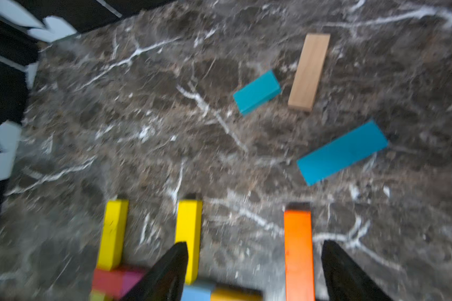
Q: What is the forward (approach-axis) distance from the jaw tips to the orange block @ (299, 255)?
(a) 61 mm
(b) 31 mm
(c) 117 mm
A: a
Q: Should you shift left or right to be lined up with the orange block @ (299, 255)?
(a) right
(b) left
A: a
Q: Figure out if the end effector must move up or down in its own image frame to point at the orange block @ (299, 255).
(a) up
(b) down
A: b
